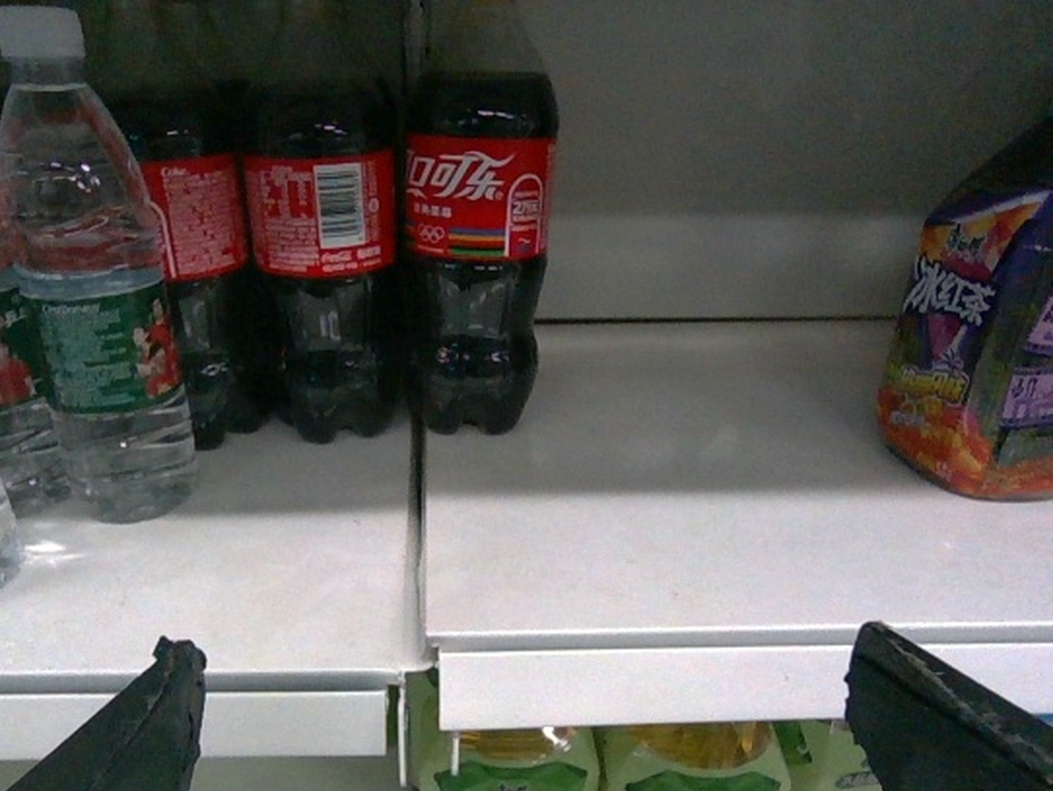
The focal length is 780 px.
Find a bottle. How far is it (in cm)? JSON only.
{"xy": [480, 121], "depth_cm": 36.7}
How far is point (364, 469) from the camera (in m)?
0.434
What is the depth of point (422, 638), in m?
0.318
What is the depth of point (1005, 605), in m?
0.319
